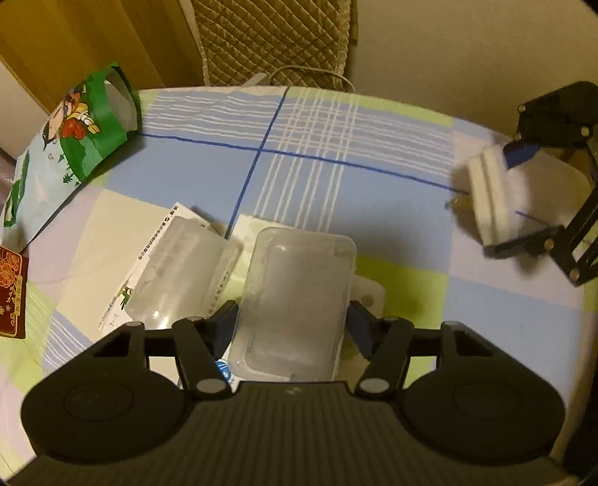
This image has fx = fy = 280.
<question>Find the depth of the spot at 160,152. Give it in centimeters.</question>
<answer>Approximately 25.5 cm</answer>
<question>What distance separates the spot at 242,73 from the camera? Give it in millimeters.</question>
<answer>Approximately 687 mm</answer>
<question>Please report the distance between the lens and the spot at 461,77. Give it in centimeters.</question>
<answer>Approximately 56.7 cm</answer>
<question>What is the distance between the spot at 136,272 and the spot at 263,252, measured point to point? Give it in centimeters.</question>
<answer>Approximately 10.0 cm</answer>
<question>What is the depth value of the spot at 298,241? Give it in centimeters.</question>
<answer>Approximately 17.2 cm</answer>
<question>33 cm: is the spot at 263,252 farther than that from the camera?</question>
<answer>No</answer>
